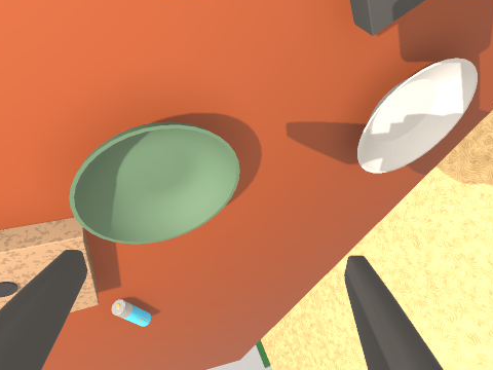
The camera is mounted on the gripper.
I need to center on the battery. Shift left or right? Answer: Left
I need to center on the box seen at [33, 254]. Shift left or right? Answer: Left
I need to center on the plate seen at [416, 115]. Shift left or right? Answer: Right
I need to center on the coin. Shift left or right? Answer: Left
